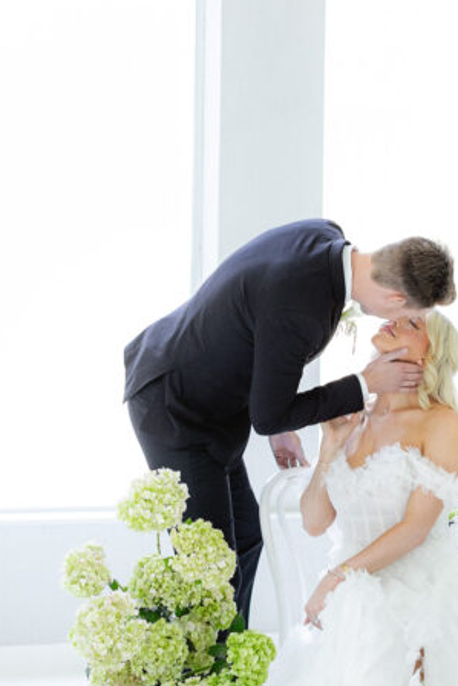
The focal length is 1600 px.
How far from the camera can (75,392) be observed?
594cm

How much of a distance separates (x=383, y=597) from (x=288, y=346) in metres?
0.63

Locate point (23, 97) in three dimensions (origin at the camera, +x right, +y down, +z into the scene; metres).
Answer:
(-0.75, -0.90, 5.83)

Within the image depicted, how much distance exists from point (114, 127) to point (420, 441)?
99.7 inches

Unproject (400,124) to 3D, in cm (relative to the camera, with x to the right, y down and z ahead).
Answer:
(69, -88, 640)

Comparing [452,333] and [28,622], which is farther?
[28,622]

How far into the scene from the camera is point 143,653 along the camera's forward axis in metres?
3.65

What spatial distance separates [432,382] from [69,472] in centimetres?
237

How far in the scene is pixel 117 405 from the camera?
6002 mm

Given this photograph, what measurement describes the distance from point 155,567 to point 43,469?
7.25 ft

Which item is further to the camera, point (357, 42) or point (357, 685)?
point (357, 42)

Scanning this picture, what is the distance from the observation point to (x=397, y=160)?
639cm

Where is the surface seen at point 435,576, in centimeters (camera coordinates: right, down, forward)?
(49, 56, 380)

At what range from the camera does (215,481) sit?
13.6ft

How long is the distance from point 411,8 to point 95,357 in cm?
192

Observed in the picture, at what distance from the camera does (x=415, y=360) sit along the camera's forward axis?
152 inches

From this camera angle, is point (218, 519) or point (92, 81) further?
point (92, 81)

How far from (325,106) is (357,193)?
373 mm

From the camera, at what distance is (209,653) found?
3.78m

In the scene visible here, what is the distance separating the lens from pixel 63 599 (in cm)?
571

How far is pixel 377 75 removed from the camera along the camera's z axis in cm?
636
